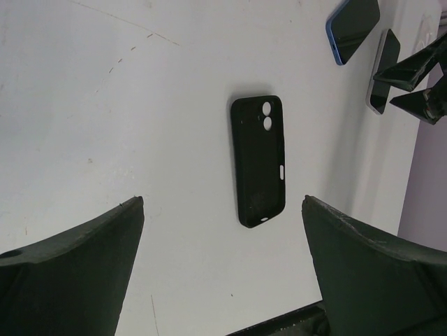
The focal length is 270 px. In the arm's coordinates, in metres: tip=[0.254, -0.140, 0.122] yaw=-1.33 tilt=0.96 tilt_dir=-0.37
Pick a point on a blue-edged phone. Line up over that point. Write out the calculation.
Blue-edged phone: pixel (352, 25)
Going straight down, the gripper lands at: (138, 175)
Gap right in the picture ≈ 0.346 m
Gap up in the picture ≈ 0.199 m
Picture right, in the arm's axes = (cos(yaw), sin(yaw)) = (cos(-1.33), sin(-1.33)) = (0.238, -0.971)
Picture up, in the arm's axes = (-sin(yaw), cos(yaw)) = (0.971, 0.238)
Move = gap right × picture right + gap up × picture up = 0.346 × (0.238, -0.971) + 0.199 × (0.971, 0.238) = (0.276, -0.289) m
New position = tip + move = (0.254, -0.140) + (0.276, -0.289) = (0.530, -0.429) m
Distance to move = √(0.276² + (-0.289)²) = 0.400 m
Lined up before moving (within 0.02 m)? 0.400 ≥ 0.02, so no
